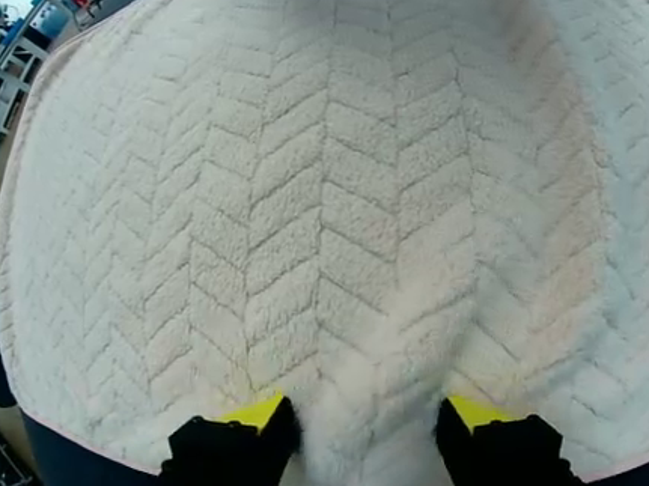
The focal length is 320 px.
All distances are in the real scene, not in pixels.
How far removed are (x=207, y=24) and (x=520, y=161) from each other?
177mm

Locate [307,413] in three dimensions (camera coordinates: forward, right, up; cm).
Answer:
(9.7, -0.7, -5.7)

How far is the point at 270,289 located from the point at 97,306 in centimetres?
9.9

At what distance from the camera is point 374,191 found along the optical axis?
0.106 meters

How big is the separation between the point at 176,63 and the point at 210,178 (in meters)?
0.085

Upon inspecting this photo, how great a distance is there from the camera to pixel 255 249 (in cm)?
11.2

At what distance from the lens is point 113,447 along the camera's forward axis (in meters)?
0.114

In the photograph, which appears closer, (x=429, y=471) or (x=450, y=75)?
(x=429, y=471)

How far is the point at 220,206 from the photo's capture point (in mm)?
118

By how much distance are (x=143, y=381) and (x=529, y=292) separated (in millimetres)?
156

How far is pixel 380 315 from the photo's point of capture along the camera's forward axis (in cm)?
9.8

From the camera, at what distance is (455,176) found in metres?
0.101

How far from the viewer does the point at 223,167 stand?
4.77 inches

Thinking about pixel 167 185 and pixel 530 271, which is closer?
pixel 530 271

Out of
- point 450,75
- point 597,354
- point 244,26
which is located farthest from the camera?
point 244,26

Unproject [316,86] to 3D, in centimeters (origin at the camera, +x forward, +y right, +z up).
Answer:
(11.9, -0.4, 6.4)

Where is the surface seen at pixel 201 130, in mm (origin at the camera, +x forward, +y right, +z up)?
(128, -55, 51)

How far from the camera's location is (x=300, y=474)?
94 mm

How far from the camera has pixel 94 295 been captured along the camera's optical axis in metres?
0.129

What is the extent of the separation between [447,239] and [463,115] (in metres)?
0.049

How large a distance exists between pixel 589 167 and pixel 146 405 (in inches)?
8.24

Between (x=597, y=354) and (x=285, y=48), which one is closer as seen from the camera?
(x=597, y=354)

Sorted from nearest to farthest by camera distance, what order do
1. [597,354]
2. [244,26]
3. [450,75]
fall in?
[597,354]
[450,75]
[244,26]
